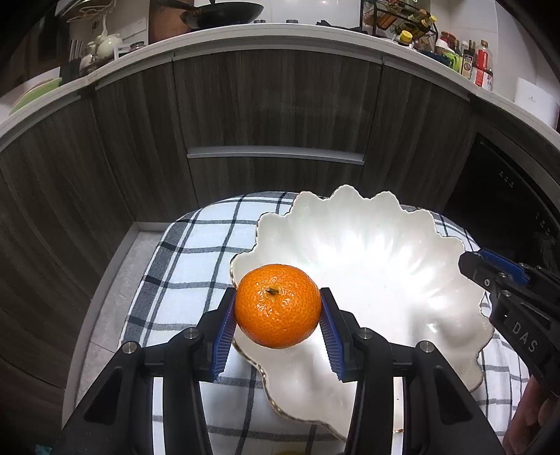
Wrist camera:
camera-to-pixel (443, 247) distance = 9 inches
pixel (250, 314) z distance from camera = 4 inches
pixel (154, 131) depth = 22 inches
dist pixel (298, 210) to pixel (250, 314) = 7 inches
farther item, pixel (385, 176) vs pixel (265, 74) = pixel (385, 176)
pixel (300, 291) depth (from camera) = 4 inches
depth to pixel (298, 210) = 10 inches
